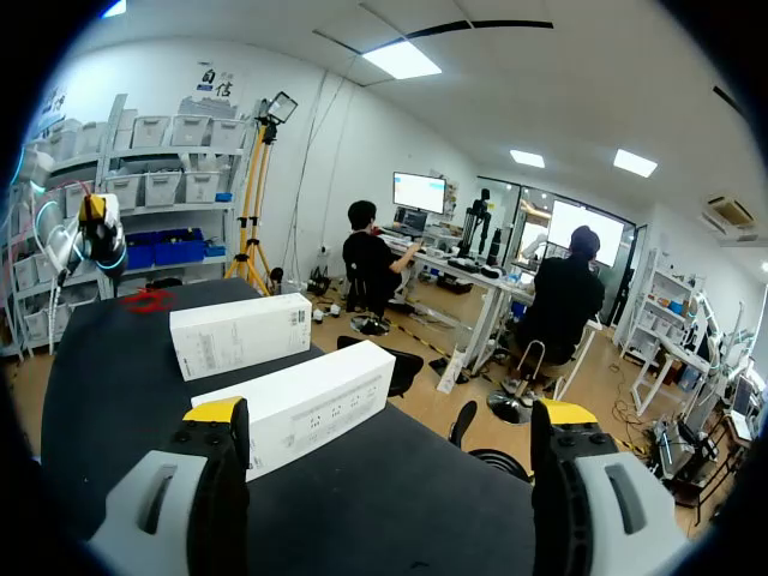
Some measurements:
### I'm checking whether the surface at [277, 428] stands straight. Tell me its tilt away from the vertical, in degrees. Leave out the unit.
2

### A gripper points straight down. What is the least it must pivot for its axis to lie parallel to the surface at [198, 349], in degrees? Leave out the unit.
1

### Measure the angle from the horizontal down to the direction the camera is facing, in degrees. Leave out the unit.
19

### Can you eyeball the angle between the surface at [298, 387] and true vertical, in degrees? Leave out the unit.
90

